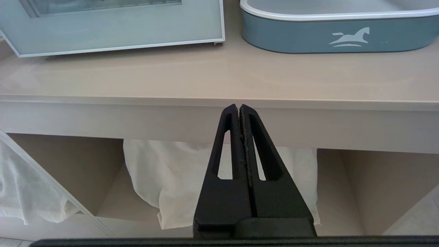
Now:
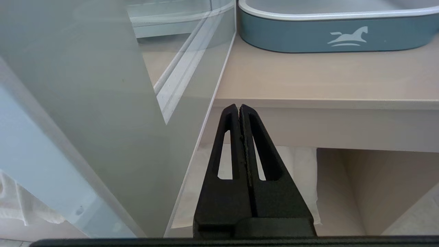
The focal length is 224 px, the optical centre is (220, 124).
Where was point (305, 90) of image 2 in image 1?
[306, 91]
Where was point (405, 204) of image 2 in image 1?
[405, 205]
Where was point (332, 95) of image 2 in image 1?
[334, 96]
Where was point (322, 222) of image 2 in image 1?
[322, 222]
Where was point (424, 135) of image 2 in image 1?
[425, 137]
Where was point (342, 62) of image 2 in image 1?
[344, 63]
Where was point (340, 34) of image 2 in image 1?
[342, 35]
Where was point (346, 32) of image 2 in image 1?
[348, 33]
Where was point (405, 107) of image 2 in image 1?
[406, 108]
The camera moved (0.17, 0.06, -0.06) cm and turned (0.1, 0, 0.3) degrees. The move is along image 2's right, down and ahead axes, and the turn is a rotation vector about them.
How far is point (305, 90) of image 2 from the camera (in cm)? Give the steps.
Match in image 1: (306, 91)
Lens distortion: small
Corrected for the turn = (306, 91) rotated by (-0.1, 0, -0.3) degrees = (306, 91)
Parallax in x = 306 - 305 = 1 px, too small to triangulate
Depth by eye ~ 29.4 cm
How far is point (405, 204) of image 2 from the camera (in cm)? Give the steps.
Match in image 1: (405, 205)
Lens distortion: small
Corrected for the turn = (405, 205) rotated by (-0.1, 0, -0.3) degrees = (406, 204)
Parallax in x = 406 - 405 = 1 px, too small to triangulate
Depth by eye ~ 46.9 cm
